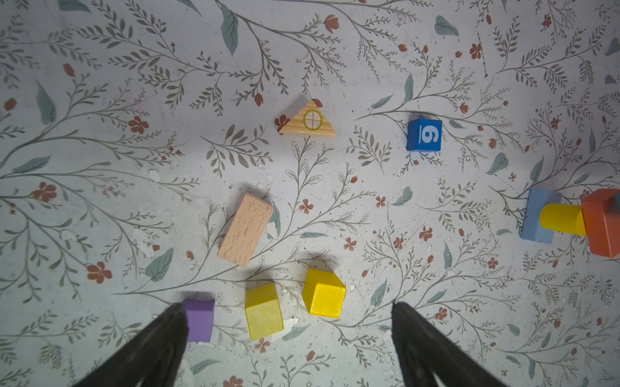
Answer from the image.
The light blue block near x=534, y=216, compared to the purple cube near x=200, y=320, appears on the right side in the image.
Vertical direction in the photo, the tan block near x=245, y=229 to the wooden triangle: up.
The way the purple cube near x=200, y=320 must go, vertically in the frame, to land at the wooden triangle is up.
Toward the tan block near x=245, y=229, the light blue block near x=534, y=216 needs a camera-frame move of 0.339 m to the left, 0.004 m down and 0.065 m back.
